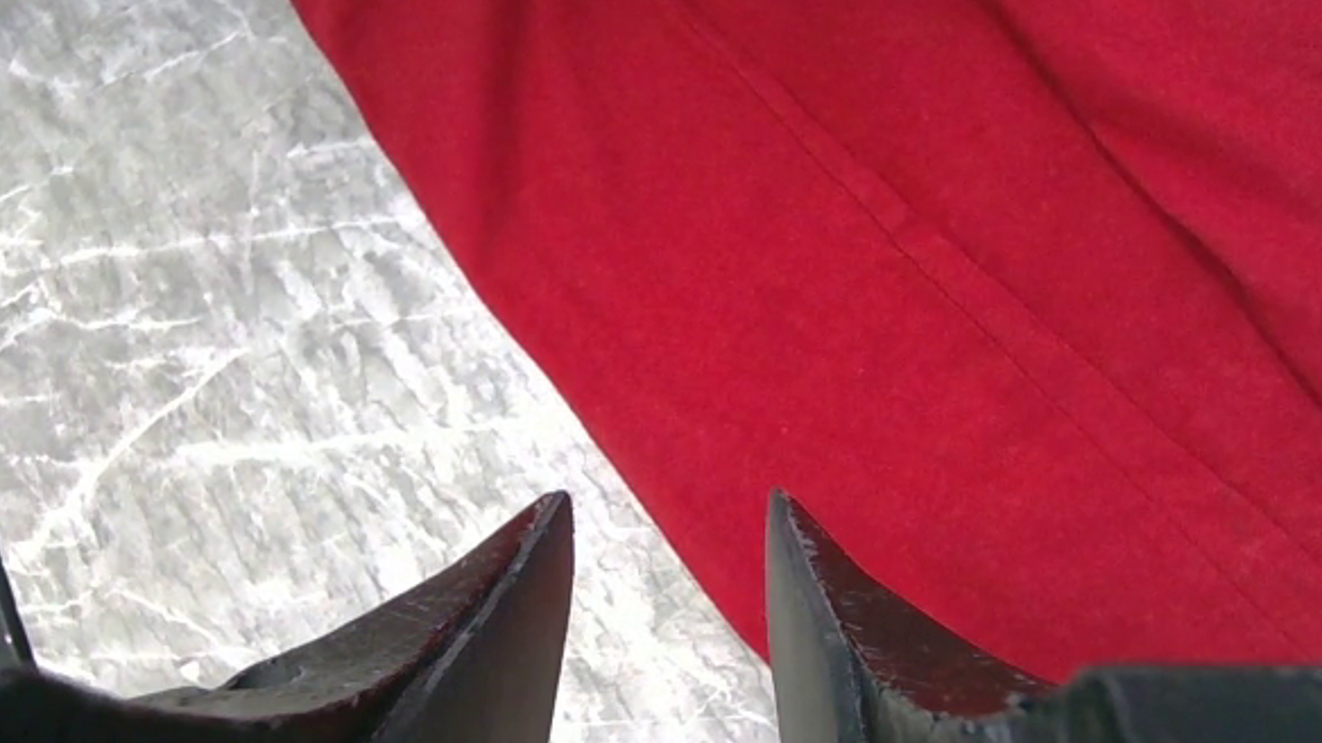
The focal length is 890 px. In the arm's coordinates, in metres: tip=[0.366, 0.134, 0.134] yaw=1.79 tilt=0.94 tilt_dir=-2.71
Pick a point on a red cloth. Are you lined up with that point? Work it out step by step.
Red cloth: pixel (954, 207)
Where the gripper would land if lowered vertically: (793, 486)
Offset right in the picture: about 0.046 m
Offset up in the picture: about 0.079 m
Picture right, in the arm's axes = (cos(yaw), sin(yaw)) = (cos(1.79), sin(1.79)) = (-0.217, 0.976)
Picture up, in the arm's axes = (-sin(yaw), cos(yaw)) = (-0.976, -0.217)
Move = offset right * picture right + offset up * picture up = 0.046 * (-0.217, 0.976) + 0.079 * (-0.976, -0.217) = (-0.087, 0.028) m
Target = tip + move = (0.366, 0.134) + (-0.087, 0.028) = (0.279, 0.162) m
Distance to move = sqrt((-0.087)^2 + 0.028^2) = 0.091 m
Lined up (within 0.02 m)? 0.091 >= 0.02, so no
